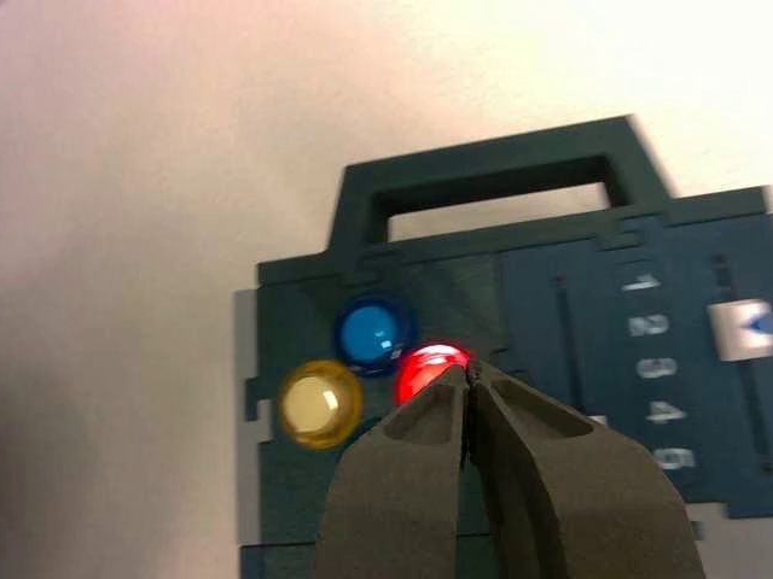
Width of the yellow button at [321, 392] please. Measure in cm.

about 3 cm

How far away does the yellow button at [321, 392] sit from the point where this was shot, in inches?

about 7 in

